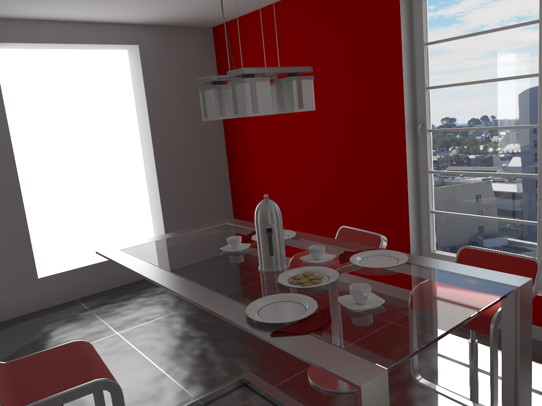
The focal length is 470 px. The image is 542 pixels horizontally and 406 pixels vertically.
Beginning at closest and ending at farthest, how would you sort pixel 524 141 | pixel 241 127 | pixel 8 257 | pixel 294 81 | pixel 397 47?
pixel 294 81 → pixel 524 141 → pixel 397 47 → pixel 8 257 → pixel 241 127

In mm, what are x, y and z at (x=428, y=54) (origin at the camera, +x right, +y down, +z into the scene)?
(1138, -1070, 3382)

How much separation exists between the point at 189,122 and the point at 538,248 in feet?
11.8

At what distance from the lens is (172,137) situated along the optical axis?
5.06 metres

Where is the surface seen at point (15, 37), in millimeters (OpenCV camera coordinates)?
(-2217, -1433, 4066)

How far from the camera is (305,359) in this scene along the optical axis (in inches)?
43.8

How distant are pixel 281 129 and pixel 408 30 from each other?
160 cm

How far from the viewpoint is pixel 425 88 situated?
3438 millimetres

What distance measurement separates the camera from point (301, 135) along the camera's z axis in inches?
174

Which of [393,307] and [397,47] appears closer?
[393,307]

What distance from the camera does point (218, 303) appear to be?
150 cm

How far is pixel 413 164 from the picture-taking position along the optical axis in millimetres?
3608

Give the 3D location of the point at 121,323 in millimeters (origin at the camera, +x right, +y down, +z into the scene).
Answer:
(-1239, 1002, 3889)

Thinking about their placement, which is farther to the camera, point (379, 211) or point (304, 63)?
point (304, 63)

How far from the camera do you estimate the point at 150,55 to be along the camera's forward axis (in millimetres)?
4828

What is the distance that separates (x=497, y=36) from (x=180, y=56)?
10.5 ft

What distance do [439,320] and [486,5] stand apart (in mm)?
2546

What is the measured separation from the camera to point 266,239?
5.68 feet

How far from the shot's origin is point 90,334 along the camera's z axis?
3.73m

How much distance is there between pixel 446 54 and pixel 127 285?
3658 millimetres

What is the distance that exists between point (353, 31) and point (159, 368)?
114 inches

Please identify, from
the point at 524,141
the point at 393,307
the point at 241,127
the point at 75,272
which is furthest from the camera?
the point at 241,127

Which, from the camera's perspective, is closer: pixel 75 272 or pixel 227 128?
pixel 75 272
